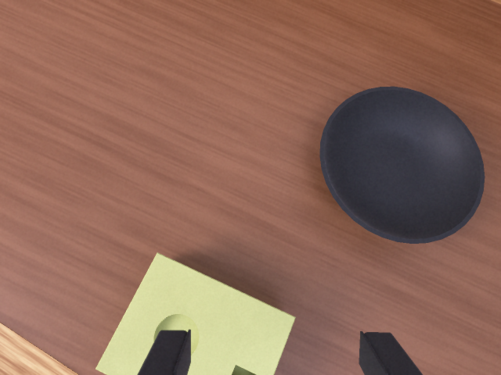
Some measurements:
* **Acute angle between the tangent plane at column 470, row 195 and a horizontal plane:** 64 deg
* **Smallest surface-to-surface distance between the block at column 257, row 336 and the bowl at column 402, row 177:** 0.072 metres
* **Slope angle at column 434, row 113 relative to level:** 60 deg
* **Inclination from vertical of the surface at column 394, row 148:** 90 deg
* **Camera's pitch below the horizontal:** 72 deg
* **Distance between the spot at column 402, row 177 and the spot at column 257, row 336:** 0.161 metres
